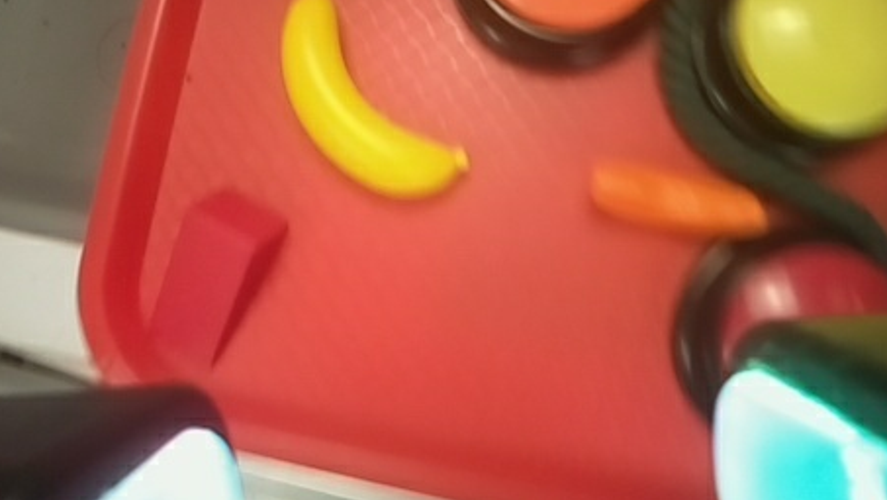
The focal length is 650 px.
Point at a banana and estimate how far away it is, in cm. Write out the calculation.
Position in the image: (398, 163)
Edges: (285, 27), (429, 194)
Span in the image = sqrt((429 - 285)^2 + (194 - 27)^2) = 221 px
Physical span ≈ 8.1 cm
Depth = focal length * physical span / span in the image = 650 * 8.1 / 221 = 23.8 cm
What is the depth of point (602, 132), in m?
0.247
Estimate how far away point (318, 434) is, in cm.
24.0
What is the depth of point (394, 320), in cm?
24.3
